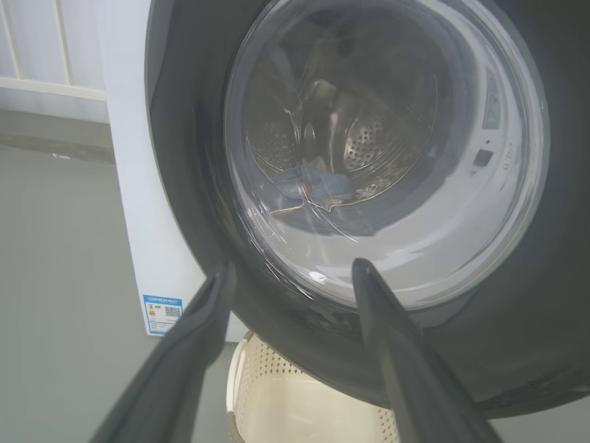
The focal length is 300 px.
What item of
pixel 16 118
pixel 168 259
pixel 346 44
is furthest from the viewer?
pixel 16 118

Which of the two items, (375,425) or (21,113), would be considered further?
(21,113)

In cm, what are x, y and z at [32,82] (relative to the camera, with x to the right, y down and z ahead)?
(-92.9, -49.1, 101.6)

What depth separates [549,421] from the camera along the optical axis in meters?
0.562

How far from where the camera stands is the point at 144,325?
60.9cm

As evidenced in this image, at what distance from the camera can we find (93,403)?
18.85 inches

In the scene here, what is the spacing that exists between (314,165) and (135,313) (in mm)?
493

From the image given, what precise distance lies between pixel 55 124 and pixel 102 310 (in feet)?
2.872

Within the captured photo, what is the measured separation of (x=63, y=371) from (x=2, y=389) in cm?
8.8

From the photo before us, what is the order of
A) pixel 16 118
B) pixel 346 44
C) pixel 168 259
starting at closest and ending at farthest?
1. pixel 346 44
2. pixel 168 259
3. pixel 16 118

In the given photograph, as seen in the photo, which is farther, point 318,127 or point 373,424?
point 373,424

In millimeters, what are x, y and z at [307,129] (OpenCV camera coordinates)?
(15, -120, 392)

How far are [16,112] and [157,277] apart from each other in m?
1.159

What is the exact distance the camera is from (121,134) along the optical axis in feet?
1.227

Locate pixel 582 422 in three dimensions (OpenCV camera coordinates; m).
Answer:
(0.584, 0.407, 0.566)

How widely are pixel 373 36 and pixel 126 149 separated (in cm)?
33.4

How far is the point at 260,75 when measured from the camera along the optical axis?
1.140 ft

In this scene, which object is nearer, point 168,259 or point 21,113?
point 168,259

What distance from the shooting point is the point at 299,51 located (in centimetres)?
33.9

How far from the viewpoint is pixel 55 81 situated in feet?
3.342

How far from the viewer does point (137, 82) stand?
342mm

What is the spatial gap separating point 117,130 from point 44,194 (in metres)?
0.778

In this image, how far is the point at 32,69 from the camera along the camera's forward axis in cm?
99.3
